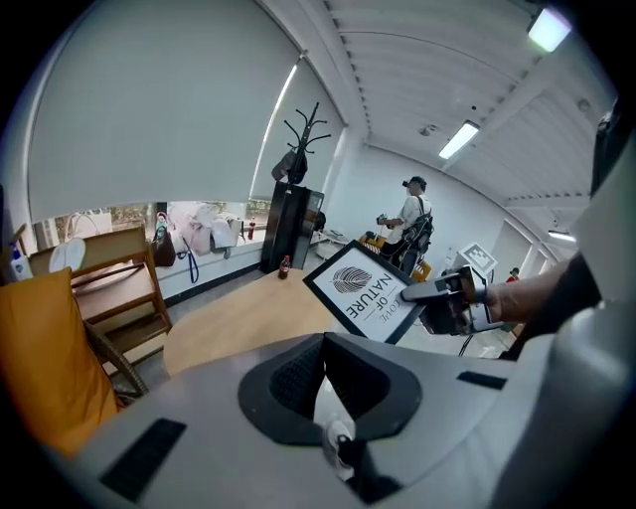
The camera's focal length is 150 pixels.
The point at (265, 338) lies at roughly 21.7 inches from the camera.
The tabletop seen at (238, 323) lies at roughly 22.2 inches from the camera.
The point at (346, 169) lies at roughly 114.8 inches from the camera.
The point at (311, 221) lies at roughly 63.4 inches from the camera.
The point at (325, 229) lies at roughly 129.6 inches from the camera.
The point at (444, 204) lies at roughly 111.9 inches from the camera.
